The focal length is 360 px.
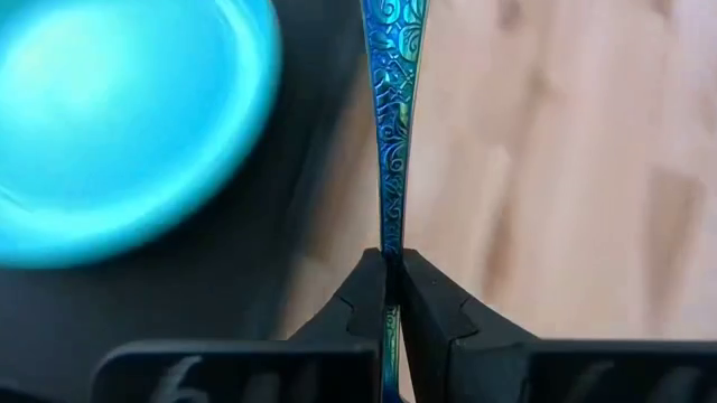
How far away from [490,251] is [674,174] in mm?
145

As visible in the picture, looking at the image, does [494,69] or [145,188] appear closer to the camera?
[145,188]

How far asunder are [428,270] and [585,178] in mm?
210

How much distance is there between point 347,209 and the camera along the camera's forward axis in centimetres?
23.8

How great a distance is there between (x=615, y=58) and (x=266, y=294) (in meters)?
0.304

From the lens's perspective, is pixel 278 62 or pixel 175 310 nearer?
pixel 175 310

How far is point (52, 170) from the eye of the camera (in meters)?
0.229

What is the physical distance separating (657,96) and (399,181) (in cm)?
27.9

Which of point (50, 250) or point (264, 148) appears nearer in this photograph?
point (50, 250)

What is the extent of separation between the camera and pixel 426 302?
72 mm

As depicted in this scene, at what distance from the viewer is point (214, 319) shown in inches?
8.45

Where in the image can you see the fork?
(394,101)

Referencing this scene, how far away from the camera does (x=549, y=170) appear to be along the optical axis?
248 mm

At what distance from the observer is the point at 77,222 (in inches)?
8.25

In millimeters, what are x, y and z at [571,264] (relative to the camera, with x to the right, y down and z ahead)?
(135, 39, 231)

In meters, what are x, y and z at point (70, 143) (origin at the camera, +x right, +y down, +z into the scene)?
(-0.192, -0.040, 0.237)

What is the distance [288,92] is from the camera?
0.258 metres

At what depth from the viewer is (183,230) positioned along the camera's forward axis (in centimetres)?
22.9
